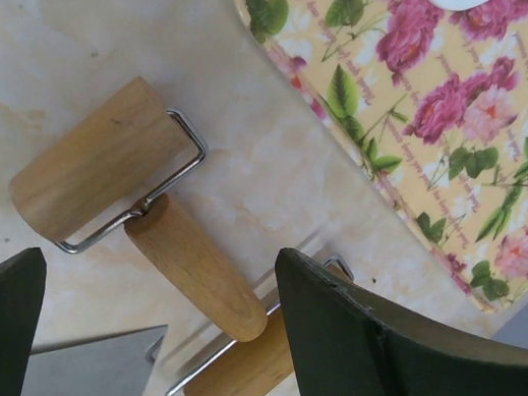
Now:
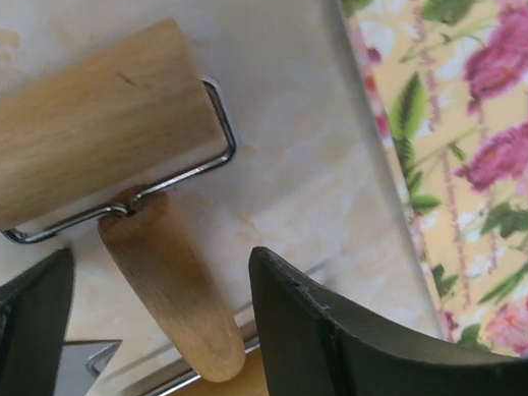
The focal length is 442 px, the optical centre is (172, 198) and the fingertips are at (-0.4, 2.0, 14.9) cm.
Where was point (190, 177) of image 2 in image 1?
[180, 180]
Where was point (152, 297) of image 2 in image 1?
[174, 273]
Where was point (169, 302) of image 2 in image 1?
[188, 275]
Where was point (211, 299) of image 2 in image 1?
[221, 268]
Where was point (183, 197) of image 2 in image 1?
[185, 198]
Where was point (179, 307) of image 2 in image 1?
[197, 277]
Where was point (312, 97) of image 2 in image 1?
[261, 102]
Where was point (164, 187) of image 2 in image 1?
[165, 191]
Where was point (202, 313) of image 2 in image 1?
[216, 279]
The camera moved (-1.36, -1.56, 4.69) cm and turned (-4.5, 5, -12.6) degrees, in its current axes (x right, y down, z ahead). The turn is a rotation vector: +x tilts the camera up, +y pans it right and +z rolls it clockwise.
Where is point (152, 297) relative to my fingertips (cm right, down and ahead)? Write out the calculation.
Match in image 1: (174, 273)
Lens distortion: small
Corrected for the turn = (174, 273) rotated by (4.5, -5, 12.6) degrees = (123, 233)
Parallax in y = 233 - 297 = -64 px
Pixels from centre = 233 - 198 = 35 px
Depth = (focal length * move down - pixels from centre * move ahead) / parallax = (442 * (-1.56) - 35 * 4.69) / (-64) = (-689.52 - 164.15) / (-64) = -853.67 / (-64) = 13.3 cm
Right of the camera = (x - centre x) * depth / focal length = (152 - 172) * 13.3 / 442 = -0.6 cm
Down from the camera = (y - centre y) * depth / focal length = (297 - 198) * 13.3 / 442 = 3.0 cm
From the fingertips = (right, down, depth) - fingertips = (-0.6, 3.0, 13.3) - (-0.4, 2.0, 14.9) = (-0.2, 1.0, -1.6) cm
Between the fingers? yes
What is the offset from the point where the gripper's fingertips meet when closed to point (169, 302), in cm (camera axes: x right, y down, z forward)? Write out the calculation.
Match in image 1: (188, 275)
Lens distortion: small
Corrected for the turn = (188, 275) rotated by (4.5, -5, 12.6) degrees = (136, 237)
Parallax in y = 237 - 302 = -65 px
Pixels from centre = 237 - 198 = 39 px
Depth = (focal length * move down - pixels from centre * move ahead) / parallax = (442 * (-1.56) - 39 * 4.69) / (-65) = (-689.52 - 182.91) / (-65) = -872.43 / (-65) = 13.4 cm
Right of the camera = (x - centre x) * depth / focal length = (169 - 172) * 13.4 / 442 = -0.1 cm
Down from the camera = (y - centre y) * depth / focal length = (302 - 198) * 13.4 / 442 = 3.2 cm
From the fingertips = (right, down, depth) - fingertips = (-0.1, 3.2, 13.4) - (-0.4, 2.0, 14.9) = (0.3, 1.2, -1.5) cm
Between the fingers? yes
